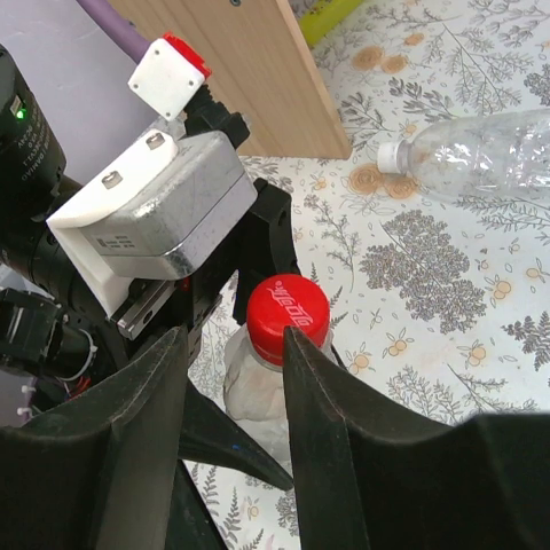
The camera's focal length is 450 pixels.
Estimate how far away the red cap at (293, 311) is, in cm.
15.9
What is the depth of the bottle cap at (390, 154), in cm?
42.1
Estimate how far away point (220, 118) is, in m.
0.143
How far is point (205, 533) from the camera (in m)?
0.404
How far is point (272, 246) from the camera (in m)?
0.204
